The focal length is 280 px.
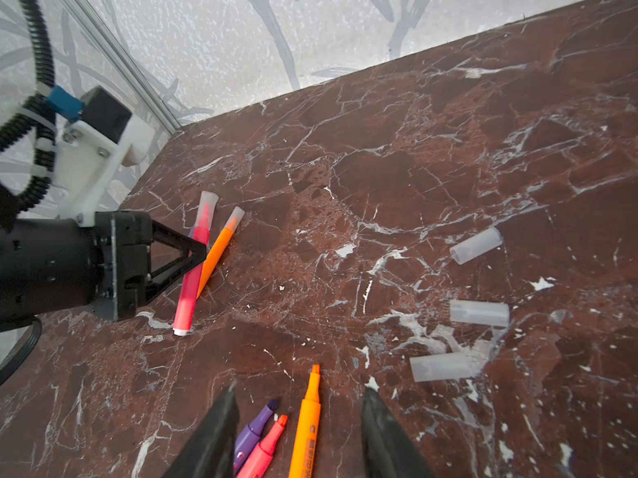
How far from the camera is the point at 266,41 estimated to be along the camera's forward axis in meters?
0.544

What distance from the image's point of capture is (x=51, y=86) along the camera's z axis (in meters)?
0.163

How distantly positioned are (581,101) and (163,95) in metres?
0.806

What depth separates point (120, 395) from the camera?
0.287 m

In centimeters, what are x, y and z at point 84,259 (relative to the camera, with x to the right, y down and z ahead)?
(-14.9, 1.2, 16.2)

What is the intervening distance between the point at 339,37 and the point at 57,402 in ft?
2.220

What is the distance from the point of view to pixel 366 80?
0.481m

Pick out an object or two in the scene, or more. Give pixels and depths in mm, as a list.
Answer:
- uncapped purple pen [254,428]: 213 mm
- uncapped orange pen [307,431]: 199 mm

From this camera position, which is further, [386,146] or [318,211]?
[386,146]

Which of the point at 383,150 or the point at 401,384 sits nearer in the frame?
the point at 401,384

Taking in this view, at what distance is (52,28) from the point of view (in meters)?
0.518

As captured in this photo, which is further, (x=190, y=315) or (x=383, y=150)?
(x=383, y=150)

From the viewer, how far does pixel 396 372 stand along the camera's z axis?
0.215 metres

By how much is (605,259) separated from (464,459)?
164 millimetres

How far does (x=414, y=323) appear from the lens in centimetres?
23.1

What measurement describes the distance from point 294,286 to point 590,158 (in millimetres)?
286

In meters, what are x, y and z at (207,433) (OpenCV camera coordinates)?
(-0.029, 0.048, 0.070)

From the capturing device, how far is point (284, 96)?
569mm
